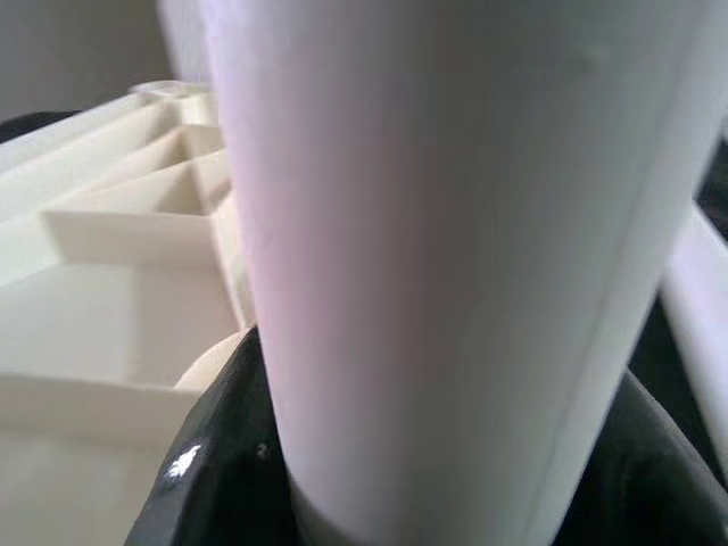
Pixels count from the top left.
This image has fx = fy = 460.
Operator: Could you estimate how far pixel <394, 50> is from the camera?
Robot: 42 millimeters.
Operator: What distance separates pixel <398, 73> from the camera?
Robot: 43 millimeters.
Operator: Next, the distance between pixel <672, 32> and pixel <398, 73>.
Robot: 26 millimeters.
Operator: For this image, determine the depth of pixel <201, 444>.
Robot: 58 millimeters.
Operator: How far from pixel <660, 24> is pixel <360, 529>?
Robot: 64 millimeters.
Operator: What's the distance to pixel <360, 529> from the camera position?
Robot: 58 millimeters.
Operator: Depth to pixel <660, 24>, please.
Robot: 42 millimeters.
